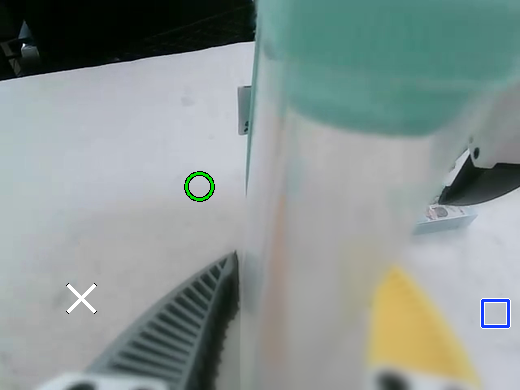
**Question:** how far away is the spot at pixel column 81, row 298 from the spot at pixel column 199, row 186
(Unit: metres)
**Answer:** 0.12

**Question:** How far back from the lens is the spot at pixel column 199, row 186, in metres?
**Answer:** 0.31

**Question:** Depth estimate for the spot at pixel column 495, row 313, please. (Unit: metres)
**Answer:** 0.24

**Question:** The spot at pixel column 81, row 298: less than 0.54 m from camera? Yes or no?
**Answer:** yes

